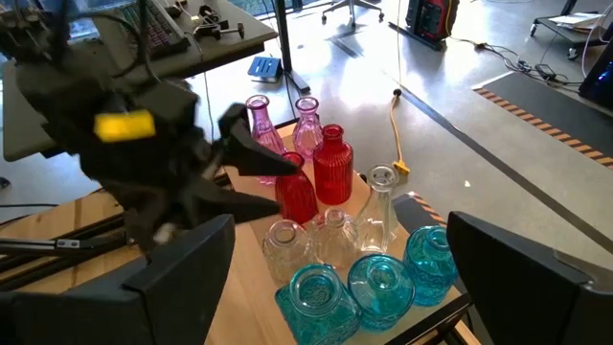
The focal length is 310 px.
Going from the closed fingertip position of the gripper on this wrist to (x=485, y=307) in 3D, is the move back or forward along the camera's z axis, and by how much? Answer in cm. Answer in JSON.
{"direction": "back", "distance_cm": 2.3}

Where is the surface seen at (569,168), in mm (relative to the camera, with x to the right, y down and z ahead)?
(1522, -29, 1826)

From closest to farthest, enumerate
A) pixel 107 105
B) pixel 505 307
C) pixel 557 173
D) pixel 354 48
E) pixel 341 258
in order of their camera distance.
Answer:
pixel 505 307 → pixel 107 105 → pixel 341 258 → pixel 557 173 → pixel 354 48

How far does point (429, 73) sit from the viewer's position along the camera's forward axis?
2649 millimetres

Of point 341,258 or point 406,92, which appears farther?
point 406,92

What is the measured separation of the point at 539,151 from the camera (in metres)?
1.93

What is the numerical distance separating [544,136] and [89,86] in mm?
2470

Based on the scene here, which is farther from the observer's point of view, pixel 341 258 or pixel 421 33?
pixel 421 33

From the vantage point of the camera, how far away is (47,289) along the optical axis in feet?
1.87

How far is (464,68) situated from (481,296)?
3015 mm

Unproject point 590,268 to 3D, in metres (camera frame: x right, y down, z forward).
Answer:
(0.060, 0.021, 0.067)

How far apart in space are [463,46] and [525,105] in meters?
1.01

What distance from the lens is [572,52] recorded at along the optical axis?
2.64 metres

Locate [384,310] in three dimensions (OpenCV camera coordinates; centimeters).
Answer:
(7.1, 13.5, 30.4)

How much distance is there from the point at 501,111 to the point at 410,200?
1.18 metres

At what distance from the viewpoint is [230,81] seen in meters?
2.67

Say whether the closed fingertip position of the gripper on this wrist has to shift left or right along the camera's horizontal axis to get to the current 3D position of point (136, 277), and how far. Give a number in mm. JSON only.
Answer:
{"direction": "left", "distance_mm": 46}

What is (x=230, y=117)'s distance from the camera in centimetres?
31.9

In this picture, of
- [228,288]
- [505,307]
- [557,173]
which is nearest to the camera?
[505,307]

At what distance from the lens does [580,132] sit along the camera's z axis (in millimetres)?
2027

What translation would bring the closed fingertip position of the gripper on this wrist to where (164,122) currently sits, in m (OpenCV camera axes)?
(-0.127, -0.059, 0.135)

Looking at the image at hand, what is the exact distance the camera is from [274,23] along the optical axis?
9.799ft

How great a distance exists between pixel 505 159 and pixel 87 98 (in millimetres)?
2152

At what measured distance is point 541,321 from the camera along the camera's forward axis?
2.70 inches

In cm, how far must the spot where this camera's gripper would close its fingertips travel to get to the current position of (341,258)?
32.8

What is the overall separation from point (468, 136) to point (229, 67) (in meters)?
2.09

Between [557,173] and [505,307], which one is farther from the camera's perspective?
[557,173]
